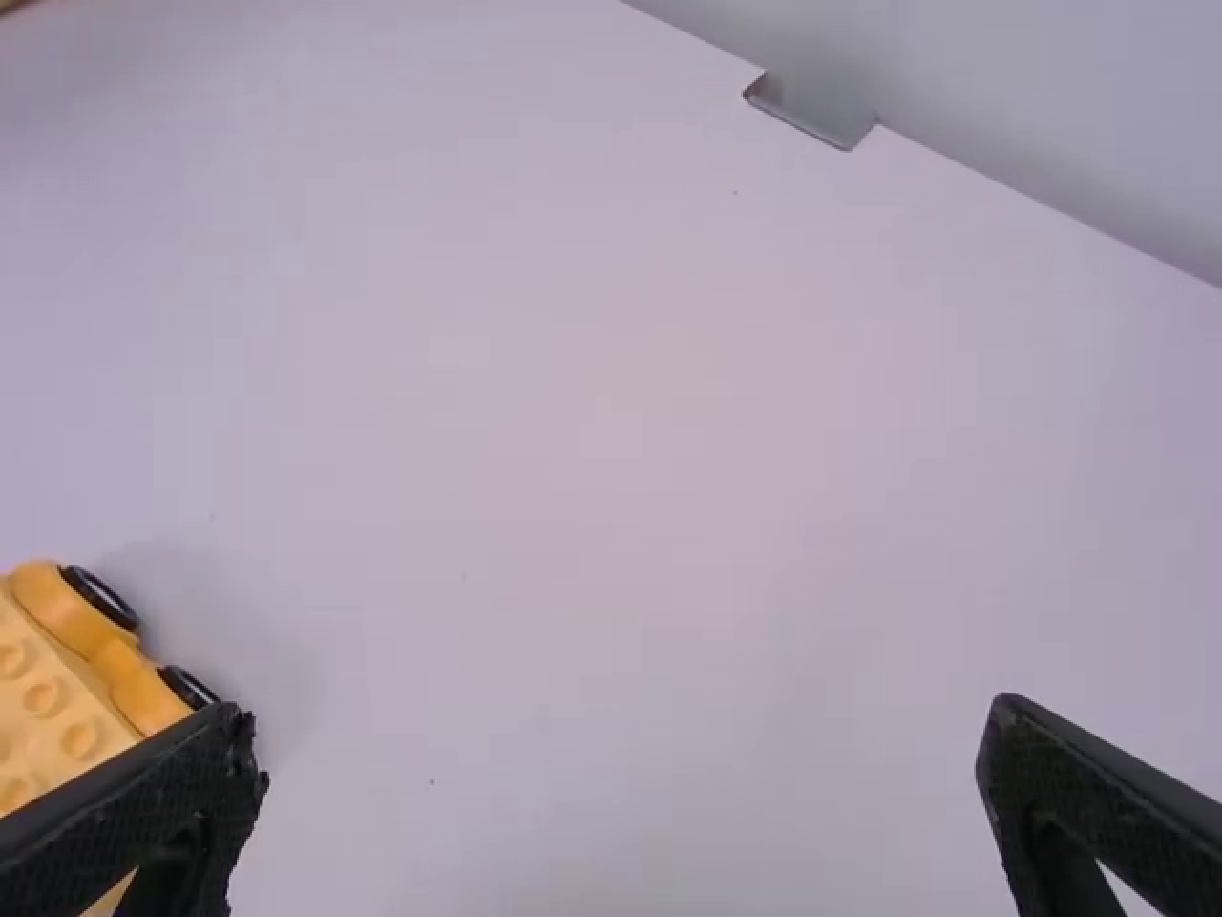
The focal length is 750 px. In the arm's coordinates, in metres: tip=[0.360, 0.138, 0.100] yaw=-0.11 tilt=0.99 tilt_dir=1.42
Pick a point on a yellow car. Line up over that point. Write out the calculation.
Yellow car: at (83, 696)
Where the gripper would land: (597, 836)
Gap right in the image: about -0.135 m
Gap up in the image: about 0.030 m
Image right, in the arm's axes = (cos(yaw), sin(yaw)) = (cos(-0.11), sin(-0.11)) = (0.994, -0.110)
Image up, in the arm's axes = (-sin(yaw), cos(yaw)) = (0.110, 0.994)
Move = gap right * image right + gap up * image up = -0.135 * (0.994, -0.110) + 0.030 * (0.110, 0.994) = (-0.131, 0.045) m
Goal = tip + move = (0.360, 0.138) + (-0.131, 0.045) = (0.229, 0.183) m
Distance to move = sqrt((-0.131)^2 + 0.045^2) = 0.139 m
Already lined up (within 0.02 m)? 0.139 >= 0.02, so no
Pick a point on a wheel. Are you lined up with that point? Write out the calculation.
Wheel: at (79, 577)
Where the gripper would land: (597, 836)
Gap right in the image: about -0.155 m
Gap up in the image: about 0.067 m
Image right, in the arm's axes = (cos(yaw), sin(yaw)) = (cos(-0.11), sin(-0.11)) = (0.994, -0.110)
Image up, in the arm's axes = (-sin(yaw), cos(yaw)) = (0.110, 0.994)
Move = gap right * image right + gap up * image up = -0.155 * (0.994, -0.110) + 0.067 * (0.110, 0.994) = (-0.147, 0.084) m
Goal = tip + move = (0.360, 0.138) + (-0.147, 0.084) = (0.213, 0.222) m
Distance to move = sqrt((-0.147)^2 + 0.084^2) = 0.169 m
Lined up (within 0.02 m)? 0.169 >= 0.02, so no
